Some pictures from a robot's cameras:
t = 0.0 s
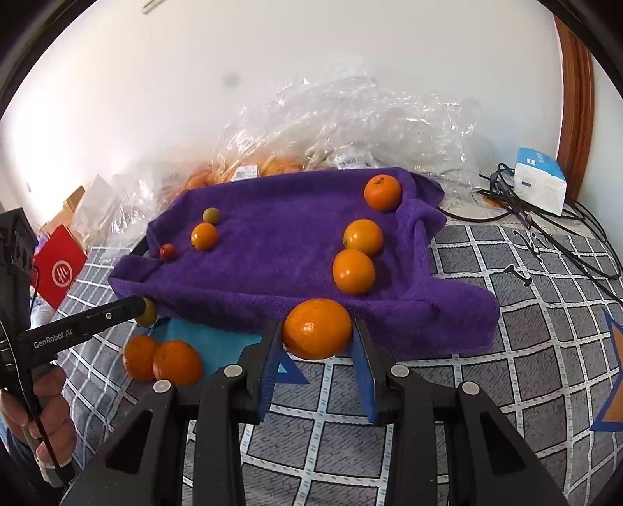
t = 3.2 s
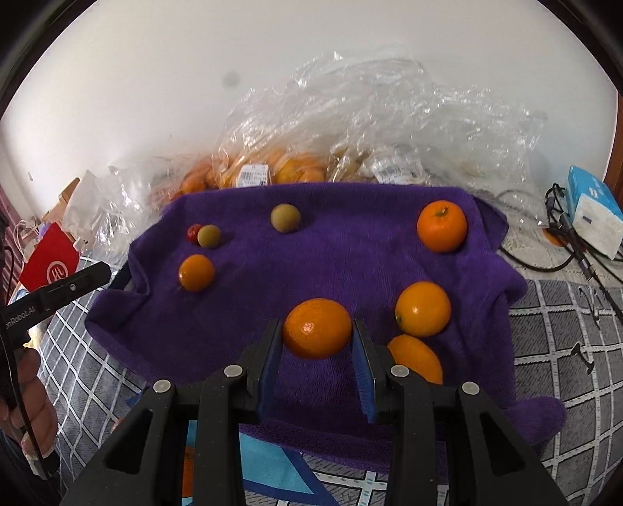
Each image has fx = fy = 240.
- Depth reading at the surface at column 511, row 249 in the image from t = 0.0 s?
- 0.18 m
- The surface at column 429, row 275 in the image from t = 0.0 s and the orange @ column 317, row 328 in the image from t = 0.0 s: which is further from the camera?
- the surface at column 429, row 275 in the image from t = 0.0 s
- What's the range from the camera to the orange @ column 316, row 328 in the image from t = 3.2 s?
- 0.10 m
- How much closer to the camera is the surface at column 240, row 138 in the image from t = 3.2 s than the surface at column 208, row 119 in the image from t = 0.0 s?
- 0.10 m
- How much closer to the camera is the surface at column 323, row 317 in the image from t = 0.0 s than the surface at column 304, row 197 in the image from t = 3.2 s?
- 0.12 m
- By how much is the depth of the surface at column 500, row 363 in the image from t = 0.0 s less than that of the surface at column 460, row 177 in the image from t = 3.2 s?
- 0.11 m
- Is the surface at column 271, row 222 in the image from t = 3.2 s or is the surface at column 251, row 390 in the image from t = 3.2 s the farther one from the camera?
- the surface at column 271, row 222 in the image from t = 3.2 s
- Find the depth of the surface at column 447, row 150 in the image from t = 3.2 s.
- 0.23 m
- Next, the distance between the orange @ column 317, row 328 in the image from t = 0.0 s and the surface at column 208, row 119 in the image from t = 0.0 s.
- 0.51 m
